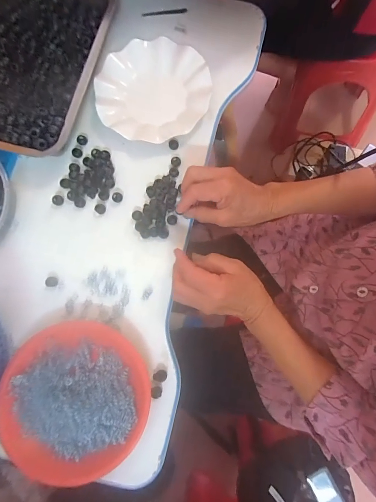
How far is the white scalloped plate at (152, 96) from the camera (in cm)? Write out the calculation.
Endpoints: (93, 88), (211, 88)
True size: about 19.4 cm
Size in pixels = 211 - 93 = 118 px
Focal length: about 290 px
Depth = focal length * true size / size in pixels = 290 * 19.4 / 118 = 47.7 cm
